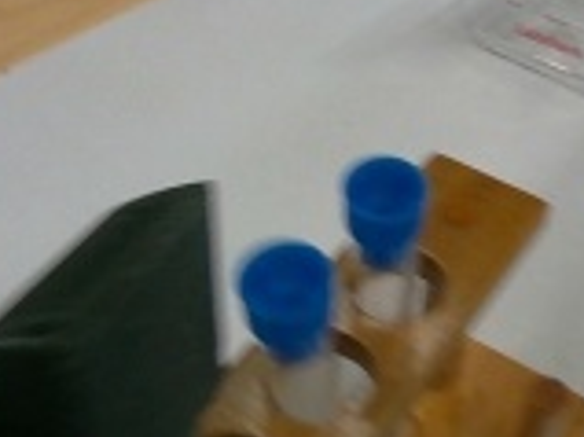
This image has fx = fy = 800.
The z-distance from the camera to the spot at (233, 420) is 16 centimetres.
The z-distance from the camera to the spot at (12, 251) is 31 centimetres.
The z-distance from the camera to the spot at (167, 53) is 40 centimetres.
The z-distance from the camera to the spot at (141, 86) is 38 centimetres.
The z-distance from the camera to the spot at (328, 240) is 31 centimetres.
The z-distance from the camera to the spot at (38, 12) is 47 centimetres.
